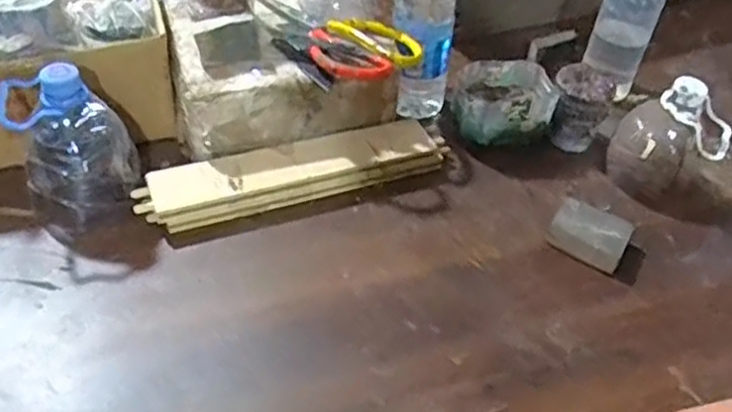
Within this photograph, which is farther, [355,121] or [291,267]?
[355,121]

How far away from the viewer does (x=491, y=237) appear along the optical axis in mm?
668

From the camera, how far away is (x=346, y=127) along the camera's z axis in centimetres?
72.6

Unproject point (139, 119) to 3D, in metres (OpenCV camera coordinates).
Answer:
(-0.228, -0.087, 0.696)

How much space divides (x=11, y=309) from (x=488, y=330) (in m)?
0.396

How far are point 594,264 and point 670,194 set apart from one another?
133 mm

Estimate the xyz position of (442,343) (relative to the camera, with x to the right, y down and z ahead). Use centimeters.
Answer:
(6.3, 11.4, 58.0)

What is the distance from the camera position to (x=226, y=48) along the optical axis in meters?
0.667

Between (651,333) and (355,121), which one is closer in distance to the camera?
(651,333)

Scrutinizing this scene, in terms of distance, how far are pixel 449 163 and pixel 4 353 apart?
0.449 m

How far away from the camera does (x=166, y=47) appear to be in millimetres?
692

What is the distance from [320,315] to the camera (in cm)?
59.4

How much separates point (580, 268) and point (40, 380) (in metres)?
0.469

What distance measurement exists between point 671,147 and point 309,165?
14.11 inches

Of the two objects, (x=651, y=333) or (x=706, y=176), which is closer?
(x=651, y=333)

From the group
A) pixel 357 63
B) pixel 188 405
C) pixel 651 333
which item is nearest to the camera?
pixel 188 405

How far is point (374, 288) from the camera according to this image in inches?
24.19

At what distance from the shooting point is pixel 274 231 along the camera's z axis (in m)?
0.658

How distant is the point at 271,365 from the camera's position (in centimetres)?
56.0

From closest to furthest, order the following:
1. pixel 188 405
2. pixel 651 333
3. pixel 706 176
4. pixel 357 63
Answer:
1. pixel 188 405
2. pixel 651 333
3. pixel 357 63
4. pixel 706 176

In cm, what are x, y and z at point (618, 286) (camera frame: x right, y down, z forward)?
(22.8, 7.3, 63.4)

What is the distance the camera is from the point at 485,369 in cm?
56.4

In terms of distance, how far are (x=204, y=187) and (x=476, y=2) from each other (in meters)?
0.587
